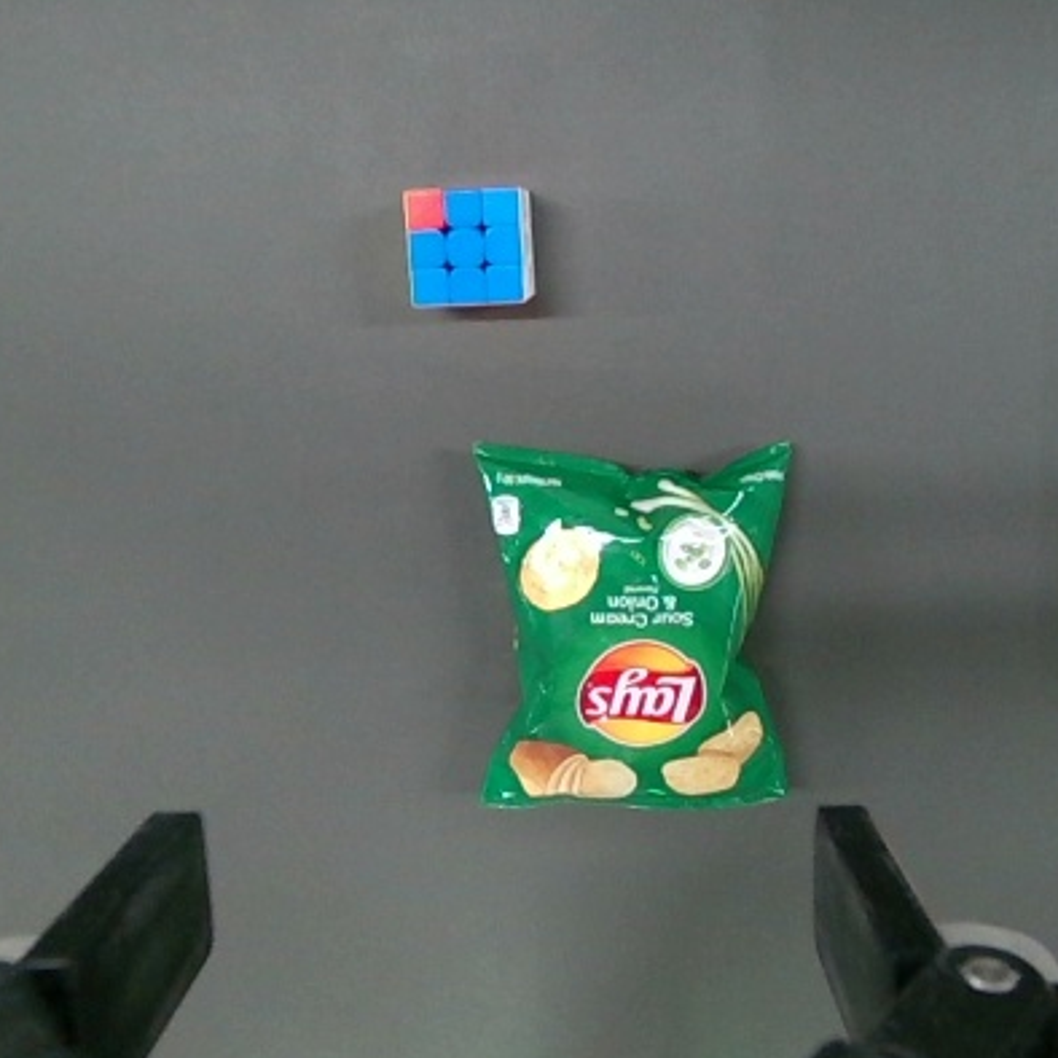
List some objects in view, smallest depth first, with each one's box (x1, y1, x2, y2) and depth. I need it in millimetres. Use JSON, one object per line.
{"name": "blue puzzle cube", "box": [403, 188, 534, 309], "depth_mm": 496}
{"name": "green chip bag", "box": [475, 443, 792, 808], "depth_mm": 533}

